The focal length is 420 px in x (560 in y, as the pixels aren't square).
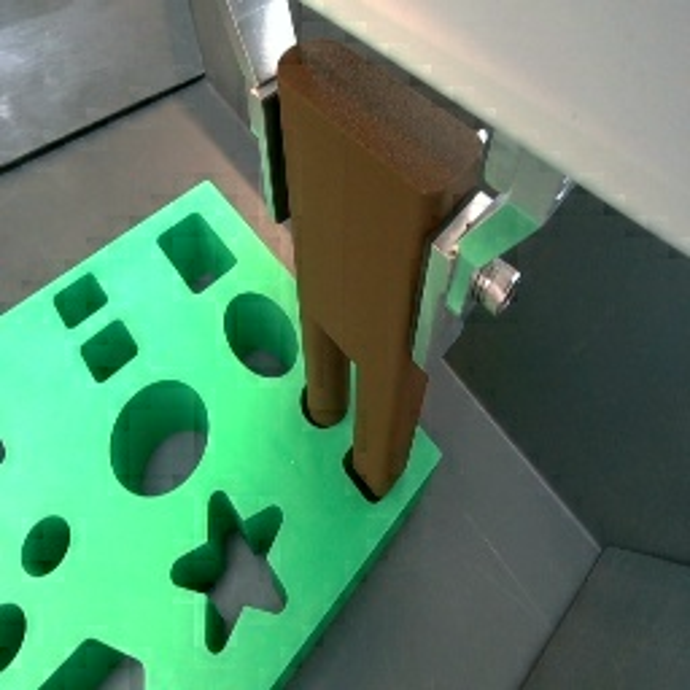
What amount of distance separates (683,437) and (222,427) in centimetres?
24.6

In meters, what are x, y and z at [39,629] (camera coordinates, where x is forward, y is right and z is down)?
(0.187, -0.134, 0.096)

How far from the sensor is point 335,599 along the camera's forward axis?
0.20m

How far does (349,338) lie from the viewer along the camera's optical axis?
0.16 m

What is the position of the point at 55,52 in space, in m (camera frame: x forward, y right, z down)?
(0.394, -0.266, -0.208)

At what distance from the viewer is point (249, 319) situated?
0.29 meters

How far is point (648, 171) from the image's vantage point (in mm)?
61

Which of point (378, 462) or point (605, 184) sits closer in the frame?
point (605, 184)

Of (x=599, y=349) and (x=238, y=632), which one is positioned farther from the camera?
(x=599, y=349)

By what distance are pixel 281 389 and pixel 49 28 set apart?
1.210 ft

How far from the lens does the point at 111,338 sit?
26.6cm

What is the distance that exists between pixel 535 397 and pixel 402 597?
5.06 inches

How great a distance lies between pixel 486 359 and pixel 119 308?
246 mm

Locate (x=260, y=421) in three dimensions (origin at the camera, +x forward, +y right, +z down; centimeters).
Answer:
(23.8, -4.3, 3.3)

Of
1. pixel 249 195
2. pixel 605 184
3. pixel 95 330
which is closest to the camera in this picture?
pixel 605 184

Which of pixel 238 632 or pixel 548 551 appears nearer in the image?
pixel 238 632

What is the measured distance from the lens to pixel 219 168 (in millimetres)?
401

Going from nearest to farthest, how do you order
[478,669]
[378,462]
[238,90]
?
[378,462] → [478,669] → [238,90]

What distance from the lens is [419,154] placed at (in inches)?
4.20

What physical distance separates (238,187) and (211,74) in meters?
0.14

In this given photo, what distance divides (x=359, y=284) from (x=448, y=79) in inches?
2.60

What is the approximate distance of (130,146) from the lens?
0.41 metres

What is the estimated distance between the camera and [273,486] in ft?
0.73
